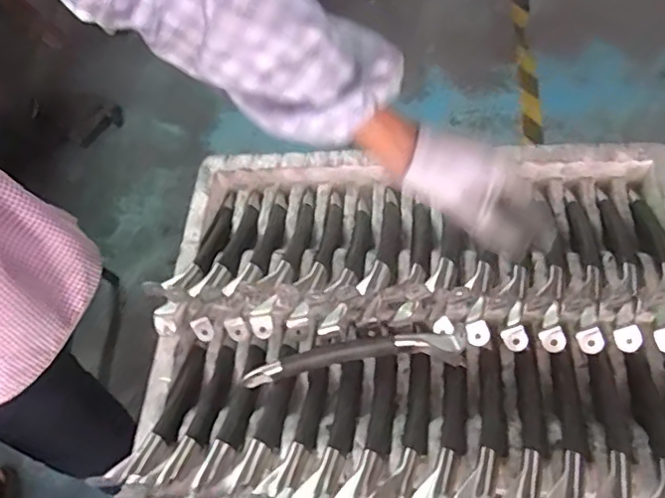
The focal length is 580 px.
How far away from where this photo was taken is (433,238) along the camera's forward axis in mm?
648

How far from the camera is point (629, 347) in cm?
54.1

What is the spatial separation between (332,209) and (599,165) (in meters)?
0.307

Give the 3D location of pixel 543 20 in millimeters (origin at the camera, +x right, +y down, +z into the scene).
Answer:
(612, -664, 1683)

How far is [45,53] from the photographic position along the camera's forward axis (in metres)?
1.690

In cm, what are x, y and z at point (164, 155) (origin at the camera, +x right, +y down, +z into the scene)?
(-43.4, -24.1, 149.7)

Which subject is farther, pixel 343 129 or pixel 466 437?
pixel 466 437

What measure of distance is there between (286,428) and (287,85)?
1.029 feet

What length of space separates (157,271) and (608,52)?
4.317 feet

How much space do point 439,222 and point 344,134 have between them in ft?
0.844

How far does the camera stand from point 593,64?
1.520 meters

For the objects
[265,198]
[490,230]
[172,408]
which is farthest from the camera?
[265,198]

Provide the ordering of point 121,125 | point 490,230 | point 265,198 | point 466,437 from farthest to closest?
point 121,125 > point 265,198 > point 466,437 > point 490,230

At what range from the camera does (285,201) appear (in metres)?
0.716

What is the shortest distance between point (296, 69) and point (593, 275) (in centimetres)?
35.7

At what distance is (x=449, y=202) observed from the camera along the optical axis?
45.4 cm

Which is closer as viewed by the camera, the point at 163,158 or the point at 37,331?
the point at 37,331

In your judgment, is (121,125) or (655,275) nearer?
(655,275)

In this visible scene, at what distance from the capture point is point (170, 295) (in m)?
0.578

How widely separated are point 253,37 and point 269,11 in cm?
2.0

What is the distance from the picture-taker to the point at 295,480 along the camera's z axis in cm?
50.1

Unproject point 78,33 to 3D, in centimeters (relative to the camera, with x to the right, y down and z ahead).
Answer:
(-73.7, -62.4, 167.7)

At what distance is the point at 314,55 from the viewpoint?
0.409m
